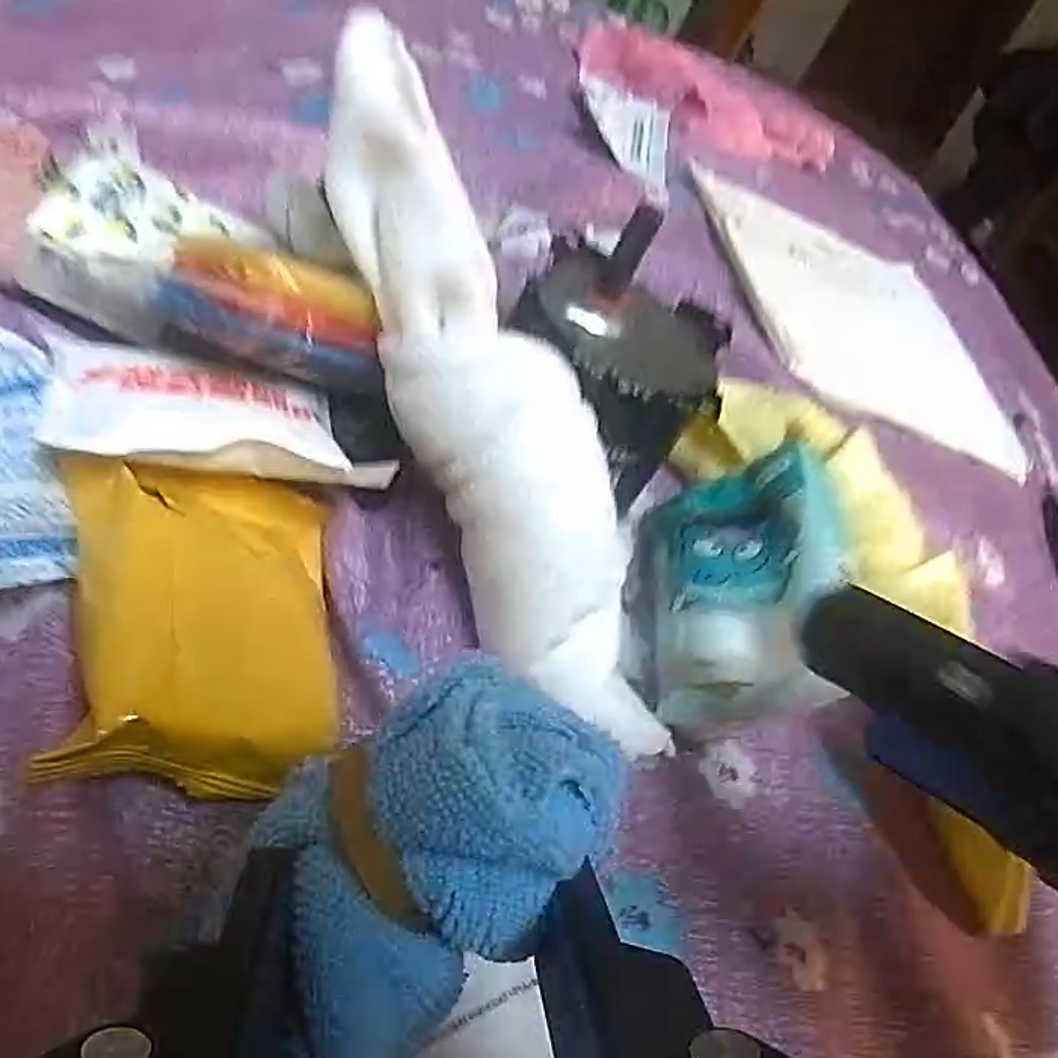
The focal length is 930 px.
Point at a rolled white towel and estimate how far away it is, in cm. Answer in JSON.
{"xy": [504, 391], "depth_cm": 20.6}
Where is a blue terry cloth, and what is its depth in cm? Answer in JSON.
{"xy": [459, 814], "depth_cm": 10.8}
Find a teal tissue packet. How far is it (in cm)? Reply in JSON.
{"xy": [731, 572], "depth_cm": 23.1}
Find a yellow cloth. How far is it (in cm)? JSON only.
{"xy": [867, 497], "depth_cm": 24.2}
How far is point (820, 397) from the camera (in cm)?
35.9
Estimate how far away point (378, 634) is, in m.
0.21
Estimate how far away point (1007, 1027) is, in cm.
20.7
